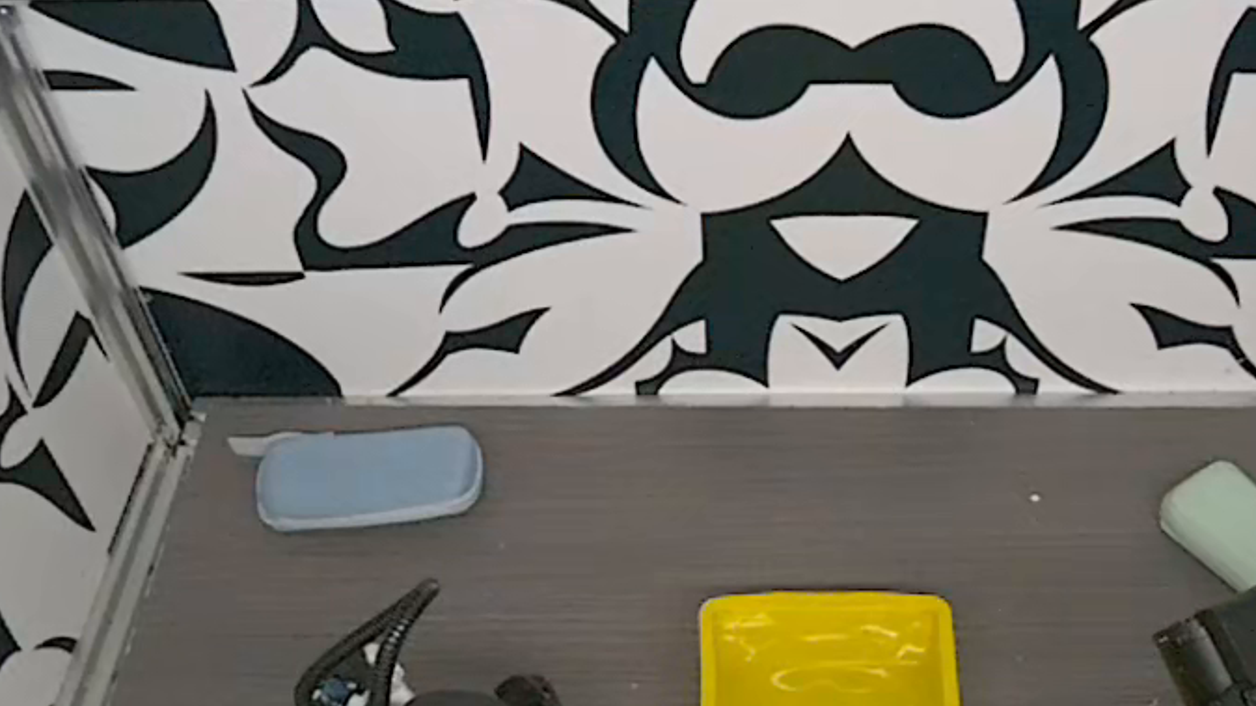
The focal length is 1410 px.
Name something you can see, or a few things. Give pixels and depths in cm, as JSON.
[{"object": "blue glasses case", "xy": [366, 475], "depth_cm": 114.6}]
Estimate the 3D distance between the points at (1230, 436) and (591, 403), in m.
0.57
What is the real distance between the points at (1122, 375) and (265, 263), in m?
0.74
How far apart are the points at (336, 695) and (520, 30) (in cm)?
51.8
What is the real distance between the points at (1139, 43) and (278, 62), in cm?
62.6
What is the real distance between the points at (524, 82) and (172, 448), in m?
0.48
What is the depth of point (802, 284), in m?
1.19
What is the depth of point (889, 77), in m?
1.05
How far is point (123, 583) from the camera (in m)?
1.18
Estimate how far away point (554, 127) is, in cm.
108.0
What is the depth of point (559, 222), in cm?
115.6
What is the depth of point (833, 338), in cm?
123.1
